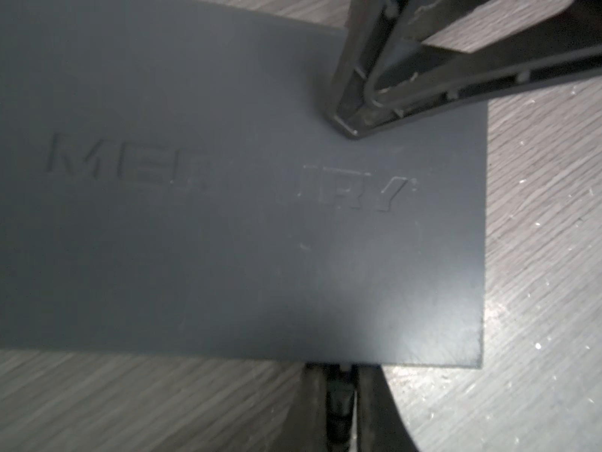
In this image, how far are the gripper's fingertips from the black plug near <338, 394>? -> 1.4 centimeters
